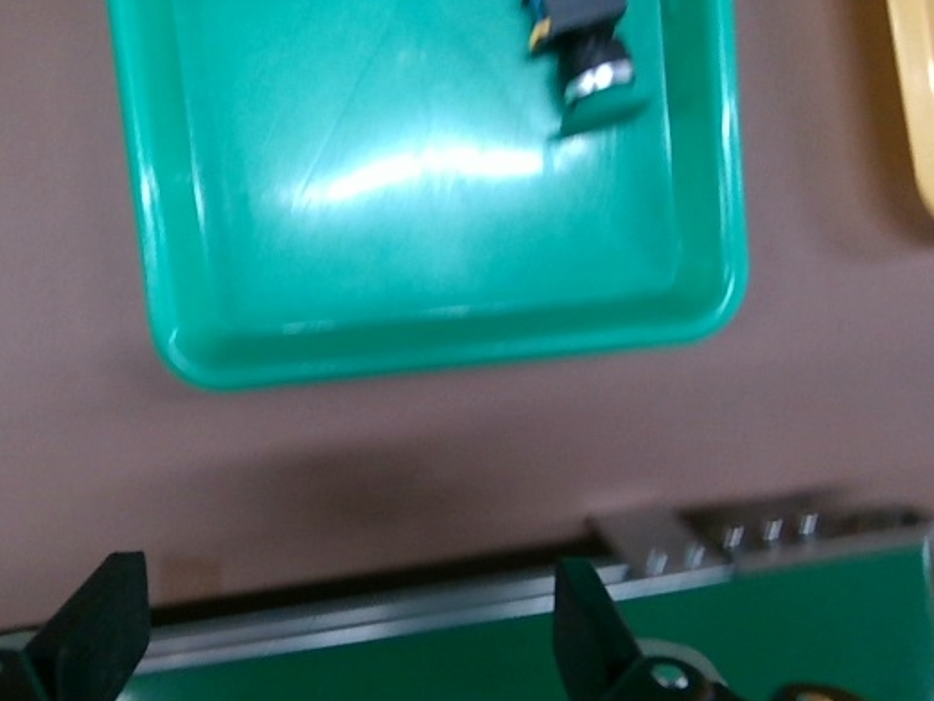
[INFO] gap fingertips the long dark green conveyor belt: 5 inches.
[INFO] gap fingertips the yellow tray seen at (929, 69): 12 inches.
[INFO] gap fingertips the green tray seen at (437, 346): 6 inches.
